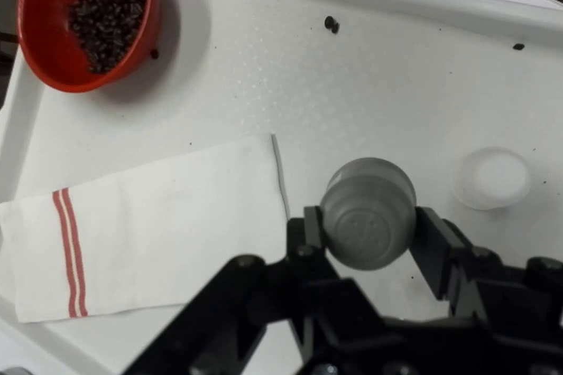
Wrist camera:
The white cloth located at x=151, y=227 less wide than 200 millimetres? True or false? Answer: true
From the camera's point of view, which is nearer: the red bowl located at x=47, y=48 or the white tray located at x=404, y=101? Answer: The white tray, it seems.
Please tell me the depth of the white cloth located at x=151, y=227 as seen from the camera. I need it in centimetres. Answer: It's 38.7 centimetres away.
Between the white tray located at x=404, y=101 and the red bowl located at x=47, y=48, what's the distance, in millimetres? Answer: About 363 millimetres, straight-line.
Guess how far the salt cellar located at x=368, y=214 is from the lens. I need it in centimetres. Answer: About 14.8 centimetres from the camera.
